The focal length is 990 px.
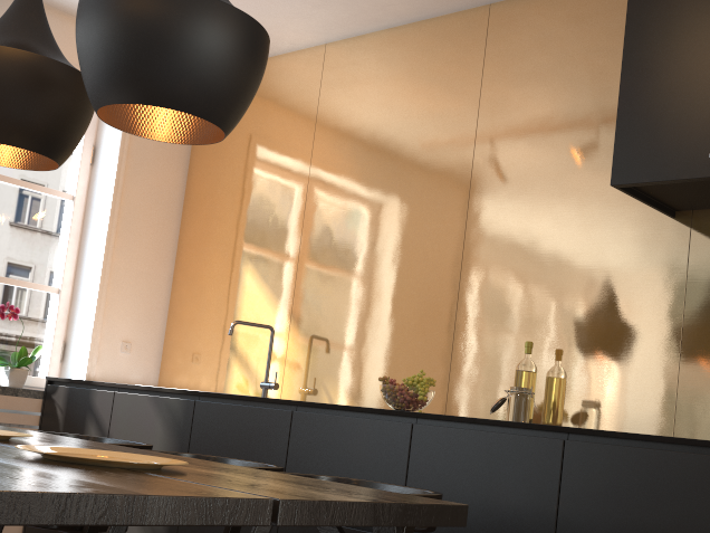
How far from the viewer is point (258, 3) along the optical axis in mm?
4927

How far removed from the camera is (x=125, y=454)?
2.28 metres

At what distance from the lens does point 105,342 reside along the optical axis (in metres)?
5.52

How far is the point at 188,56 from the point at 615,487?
176 cm

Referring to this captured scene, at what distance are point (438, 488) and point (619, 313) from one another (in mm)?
1039

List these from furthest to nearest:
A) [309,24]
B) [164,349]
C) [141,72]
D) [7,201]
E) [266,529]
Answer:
1. [7,201]
2. [164,349]
3. [309,24]
4. [266,529]
5. [141,72]

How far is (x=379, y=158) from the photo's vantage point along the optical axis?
4865 millimetres

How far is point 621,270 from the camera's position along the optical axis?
3.81 meters

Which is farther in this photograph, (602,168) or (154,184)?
(154,184)

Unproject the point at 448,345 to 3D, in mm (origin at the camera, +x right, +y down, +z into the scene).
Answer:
(412, 350, 4329)

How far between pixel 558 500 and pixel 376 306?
6.00 ft

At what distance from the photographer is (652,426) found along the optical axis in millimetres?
3580

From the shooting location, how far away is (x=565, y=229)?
4.03 m

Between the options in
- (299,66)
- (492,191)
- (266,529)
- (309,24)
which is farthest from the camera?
(299,66)

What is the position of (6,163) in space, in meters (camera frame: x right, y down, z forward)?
(-0.96, -0.28, 2.81)

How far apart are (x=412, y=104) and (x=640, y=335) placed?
170 centimetres

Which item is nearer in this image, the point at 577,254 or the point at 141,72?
the point at 141,72

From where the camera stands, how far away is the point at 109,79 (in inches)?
81.2

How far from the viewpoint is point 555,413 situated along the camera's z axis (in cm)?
388

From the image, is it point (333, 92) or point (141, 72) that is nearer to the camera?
point (141, 72)

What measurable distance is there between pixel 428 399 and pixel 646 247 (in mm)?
1026

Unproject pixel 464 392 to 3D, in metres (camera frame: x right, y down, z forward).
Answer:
(0.47, 0.54, 4.21)

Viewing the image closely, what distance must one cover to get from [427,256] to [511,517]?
166 cm
